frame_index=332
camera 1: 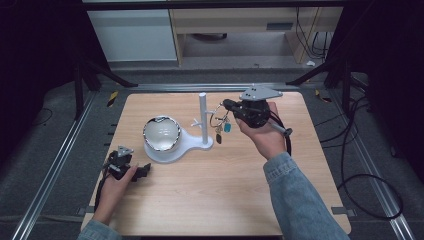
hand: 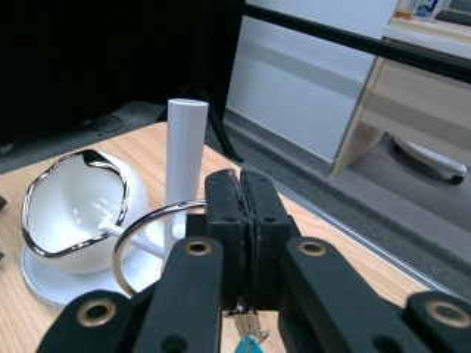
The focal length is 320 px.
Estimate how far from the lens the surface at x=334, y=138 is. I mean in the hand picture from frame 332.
1.59 m
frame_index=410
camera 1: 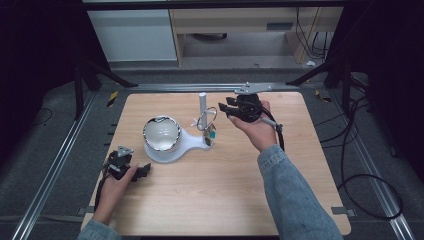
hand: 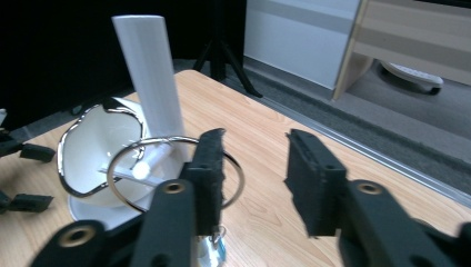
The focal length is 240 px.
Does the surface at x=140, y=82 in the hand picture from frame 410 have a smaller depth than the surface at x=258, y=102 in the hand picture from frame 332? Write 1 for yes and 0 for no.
1
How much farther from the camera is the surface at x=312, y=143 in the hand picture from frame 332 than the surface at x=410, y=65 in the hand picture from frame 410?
0.49 m
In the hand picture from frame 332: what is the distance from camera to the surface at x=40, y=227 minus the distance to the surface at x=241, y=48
-1.39 m
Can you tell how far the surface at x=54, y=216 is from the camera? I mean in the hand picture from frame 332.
0.35 m
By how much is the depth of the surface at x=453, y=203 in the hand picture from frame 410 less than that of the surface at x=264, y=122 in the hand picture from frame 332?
1.50 m
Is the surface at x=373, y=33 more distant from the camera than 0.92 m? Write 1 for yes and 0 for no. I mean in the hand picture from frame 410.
1
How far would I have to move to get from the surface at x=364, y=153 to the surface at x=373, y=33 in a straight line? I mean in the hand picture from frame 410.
0.61 m
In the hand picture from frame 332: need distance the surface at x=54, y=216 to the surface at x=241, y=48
1.57 m
